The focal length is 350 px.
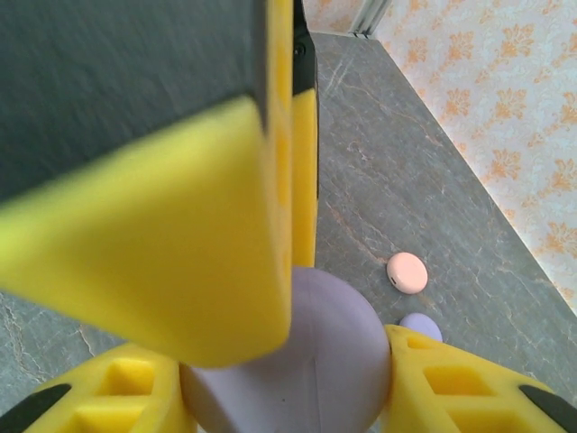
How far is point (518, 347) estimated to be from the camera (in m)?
0.43

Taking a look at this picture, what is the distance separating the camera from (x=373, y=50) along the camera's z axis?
27.74 inches

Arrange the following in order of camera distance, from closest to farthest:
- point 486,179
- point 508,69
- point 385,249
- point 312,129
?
1. point 312,129
2. point 385,249
3. point 508,69
4. point 486,179

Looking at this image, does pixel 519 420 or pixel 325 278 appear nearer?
pixel 519 420

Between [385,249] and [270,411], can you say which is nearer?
[270,411]

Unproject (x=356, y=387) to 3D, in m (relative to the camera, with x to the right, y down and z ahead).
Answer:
(0.013, 0.036, 0.072)

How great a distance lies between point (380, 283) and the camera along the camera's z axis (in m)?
0.40

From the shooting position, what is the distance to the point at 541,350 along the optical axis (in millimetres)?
438

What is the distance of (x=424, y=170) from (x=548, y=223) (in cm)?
20.4

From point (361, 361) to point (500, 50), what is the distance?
0.65m

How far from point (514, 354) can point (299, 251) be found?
44.3 cm

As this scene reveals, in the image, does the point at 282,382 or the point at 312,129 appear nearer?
the point at 282,382

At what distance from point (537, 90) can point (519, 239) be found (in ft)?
0.74

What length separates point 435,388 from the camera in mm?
70

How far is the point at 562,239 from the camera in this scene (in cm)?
52.2

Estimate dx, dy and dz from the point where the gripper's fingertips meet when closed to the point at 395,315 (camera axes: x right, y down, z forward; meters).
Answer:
(0.114, 0.077, 0.295)

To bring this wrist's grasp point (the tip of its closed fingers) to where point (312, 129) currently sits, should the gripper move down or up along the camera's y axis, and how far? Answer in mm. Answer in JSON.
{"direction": "up", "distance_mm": 60}

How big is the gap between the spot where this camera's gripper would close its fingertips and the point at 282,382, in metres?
0.02

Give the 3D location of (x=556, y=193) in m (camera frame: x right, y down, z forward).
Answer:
(0.395, -0.030, 0.521)

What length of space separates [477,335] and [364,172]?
0.810ft

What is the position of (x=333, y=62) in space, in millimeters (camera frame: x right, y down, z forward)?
(73, -268, 624)

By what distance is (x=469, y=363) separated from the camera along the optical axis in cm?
7.0

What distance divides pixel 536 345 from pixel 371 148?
13.27 inches

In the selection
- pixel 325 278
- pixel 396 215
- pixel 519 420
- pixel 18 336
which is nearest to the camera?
pixel 519 420

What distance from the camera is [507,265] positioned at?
501 mm

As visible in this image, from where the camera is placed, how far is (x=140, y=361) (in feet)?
0.23

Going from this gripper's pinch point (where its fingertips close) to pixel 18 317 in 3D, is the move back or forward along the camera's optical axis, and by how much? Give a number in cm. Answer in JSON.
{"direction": "forward", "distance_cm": 17.2}
